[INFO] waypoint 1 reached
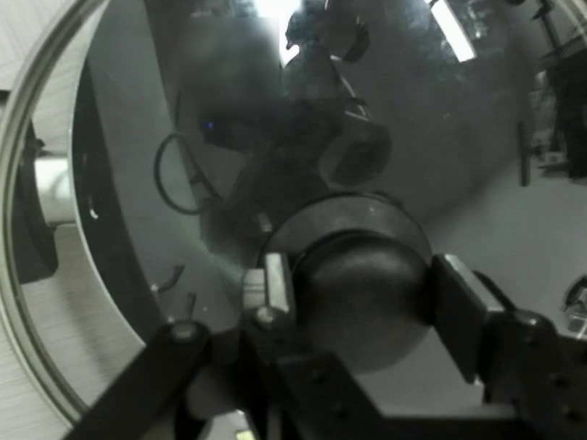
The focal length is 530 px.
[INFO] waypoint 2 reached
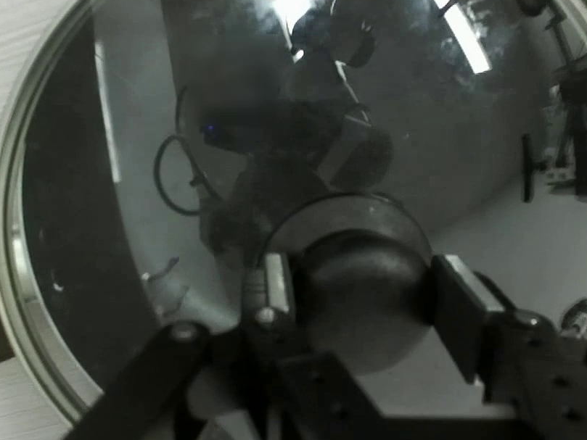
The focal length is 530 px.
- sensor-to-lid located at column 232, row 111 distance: 19.7cm.
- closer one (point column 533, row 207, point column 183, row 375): Point column 183, row 375.
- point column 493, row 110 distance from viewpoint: 20.6cm.
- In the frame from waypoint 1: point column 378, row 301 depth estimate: 15.8cm.
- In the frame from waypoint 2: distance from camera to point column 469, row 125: 20.7cm.
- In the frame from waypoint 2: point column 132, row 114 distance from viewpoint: 19.3cm.
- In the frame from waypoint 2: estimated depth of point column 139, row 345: 21.7cm.
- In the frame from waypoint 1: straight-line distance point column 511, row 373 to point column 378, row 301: 5.3cm.
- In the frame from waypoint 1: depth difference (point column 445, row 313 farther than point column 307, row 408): 7.0cm.
